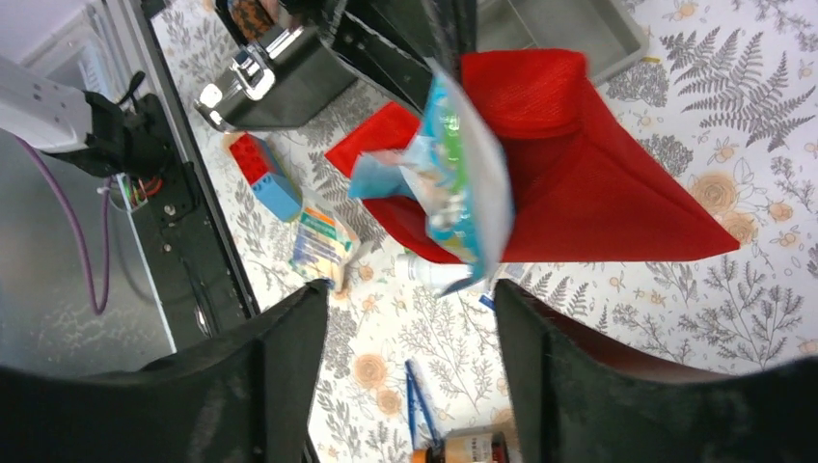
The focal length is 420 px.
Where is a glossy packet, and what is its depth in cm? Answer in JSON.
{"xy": [328, 243], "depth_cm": 49.4}
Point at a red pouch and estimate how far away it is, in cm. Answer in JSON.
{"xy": [603, 206], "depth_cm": 16.7}
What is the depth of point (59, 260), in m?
0.65
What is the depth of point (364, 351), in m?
0.50
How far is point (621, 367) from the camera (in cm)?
7.0
